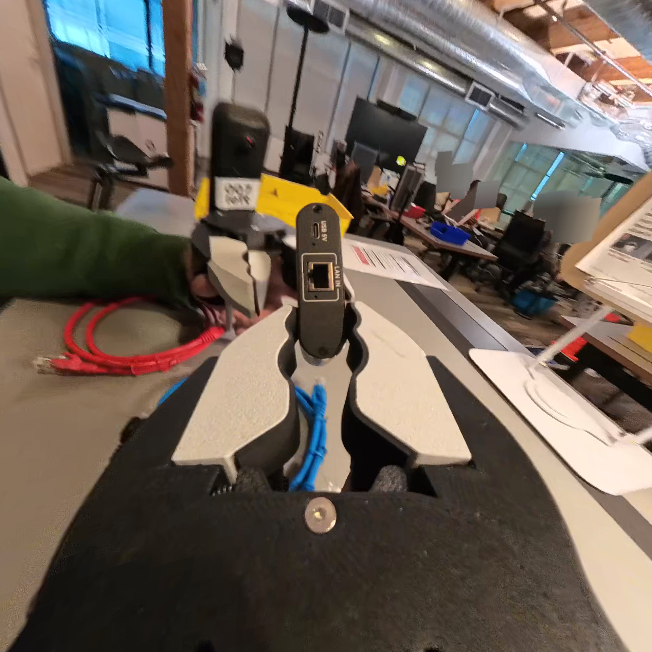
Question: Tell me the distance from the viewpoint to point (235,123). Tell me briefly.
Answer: Around 0.21m.

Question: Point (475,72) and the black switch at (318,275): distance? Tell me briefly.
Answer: Somewhere around 7.00m.

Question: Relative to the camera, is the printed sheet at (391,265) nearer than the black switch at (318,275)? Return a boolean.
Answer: false

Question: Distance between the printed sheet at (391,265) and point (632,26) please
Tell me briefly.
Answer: Around 3.88m, point to point.

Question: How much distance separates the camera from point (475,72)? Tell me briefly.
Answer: About 4.84m.

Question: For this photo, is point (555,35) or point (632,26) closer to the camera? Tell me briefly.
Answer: Going with point (632,26).

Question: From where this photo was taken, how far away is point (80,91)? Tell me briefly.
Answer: It's about 3.21m away.

